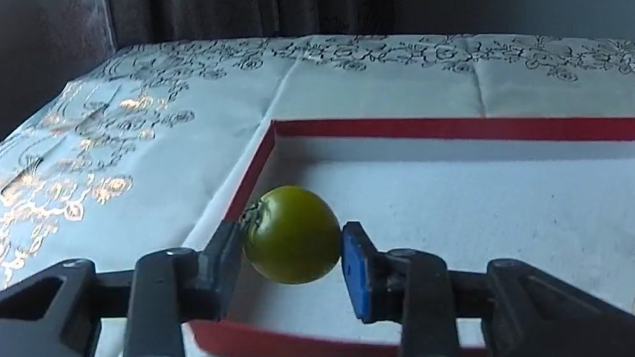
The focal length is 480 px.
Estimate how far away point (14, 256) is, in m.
0.29
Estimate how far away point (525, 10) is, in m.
1.09
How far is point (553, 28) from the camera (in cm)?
106.6
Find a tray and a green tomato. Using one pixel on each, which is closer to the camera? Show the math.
Tray: at (608, 205), depth ≈ 27.1 cm
Green tomato: at (290, 230), depth ≈ 14.4 cm
Depths: 14.4 < 27.1
Closer: green tomato
